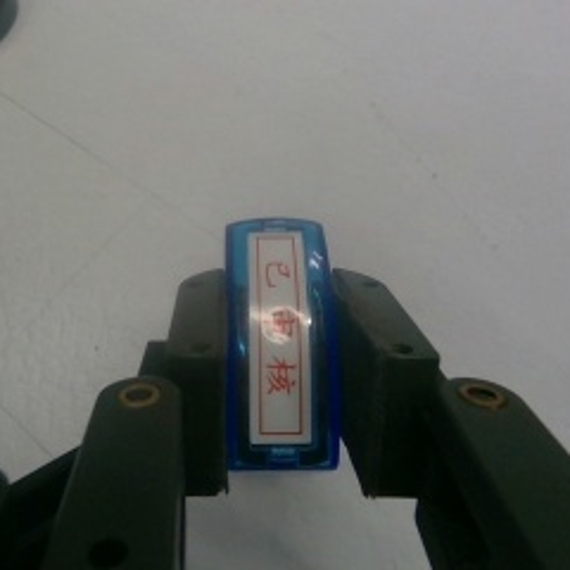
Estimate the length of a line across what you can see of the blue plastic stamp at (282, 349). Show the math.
True span ≈ 4.4 cm
Opposite edges: (281, 219), (284, 468)
Span in the image = sqrt((284 - 281)^2 + (468 - 219)^2) = 249 px
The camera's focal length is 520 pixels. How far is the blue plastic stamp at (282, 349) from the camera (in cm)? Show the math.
Depth = focal length * true span / span in the image = 520 * 4.4 / 249 = 9.2 cm
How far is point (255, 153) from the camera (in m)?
0.206
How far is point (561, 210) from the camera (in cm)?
18.7
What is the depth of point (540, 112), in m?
0.205
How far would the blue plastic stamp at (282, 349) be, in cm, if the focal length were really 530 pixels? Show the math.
Depth = focal length * true span / span in the image = 530 * 4.4 / 249 = 9.4 cm
